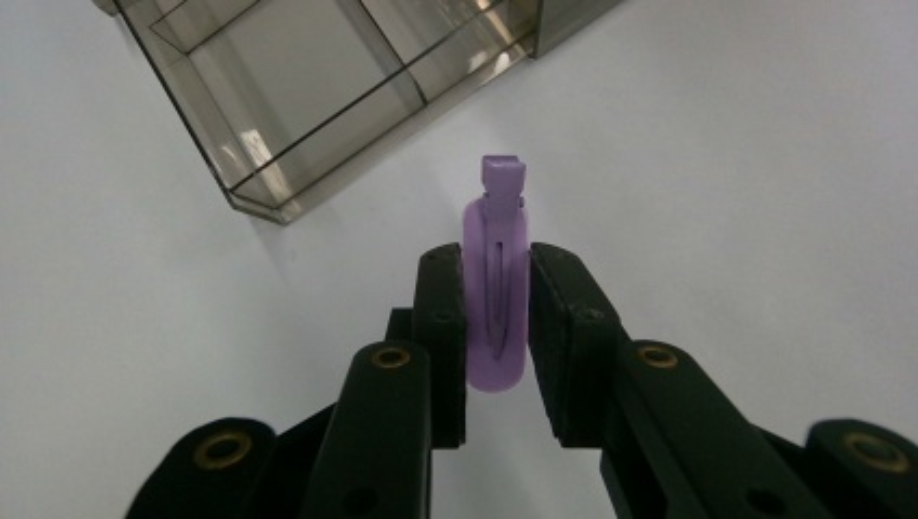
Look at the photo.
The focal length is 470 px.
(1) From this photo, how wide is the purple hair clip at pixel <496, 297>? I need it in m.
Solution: Roughly 0.013 m.
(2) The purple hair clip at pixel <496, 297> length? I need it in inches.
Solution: Somewhere around 1.8 in.
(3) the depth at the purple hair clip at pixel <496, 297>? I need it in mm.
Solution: Close to 93 mm.
